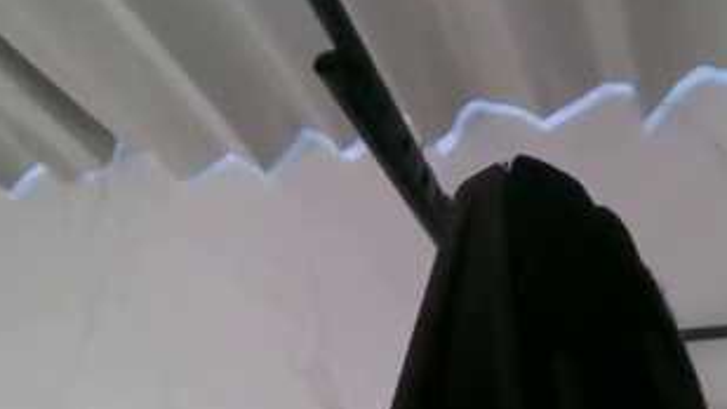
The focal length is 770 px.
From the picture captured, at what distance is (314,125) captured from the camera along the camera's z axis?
1526 millimetres

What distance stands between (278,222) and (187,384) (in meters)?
0.341

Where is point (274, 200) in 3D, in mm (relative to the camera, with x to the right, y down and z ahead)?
(-171, -6, 1537)

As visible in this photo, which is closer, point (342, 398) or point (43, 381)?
point (342, 398)

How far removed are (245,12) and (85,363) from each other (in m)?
0.736

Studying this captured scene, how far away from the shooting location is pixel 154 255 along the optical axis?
1585mm

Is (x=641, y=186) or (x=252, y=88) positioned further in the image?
(x=252, y=88)

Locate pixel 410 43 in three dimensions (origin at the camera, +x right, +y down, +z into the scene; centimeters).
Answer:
(8.3, -27.2, 129.4)

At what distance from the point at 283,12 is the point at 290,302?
504 millimetres

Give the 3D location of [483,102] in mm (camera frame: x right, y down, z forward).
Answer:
(229, -193, 1431)

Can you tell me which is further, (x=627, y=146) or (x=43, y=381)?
(x=43, y=381)

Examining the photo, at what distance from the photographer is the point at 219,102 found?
1449 millimetres

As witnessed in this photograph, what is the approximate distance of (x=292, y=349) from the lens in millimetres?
1338

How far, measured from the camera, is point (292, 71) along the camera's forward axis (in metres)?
1.384

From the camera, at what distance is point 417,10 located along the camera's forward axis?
49.07 inches

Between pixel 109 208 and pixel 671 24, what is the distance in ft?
3.925

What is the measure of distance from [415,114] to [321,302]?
379mm

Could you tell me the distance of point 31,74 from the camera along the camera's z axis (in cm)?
159.9

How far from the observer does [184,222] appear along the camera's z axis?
159.9 centimetres

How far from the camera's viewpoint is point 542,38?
4.082 ft

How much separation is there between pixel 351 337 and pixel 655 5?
73.2cm
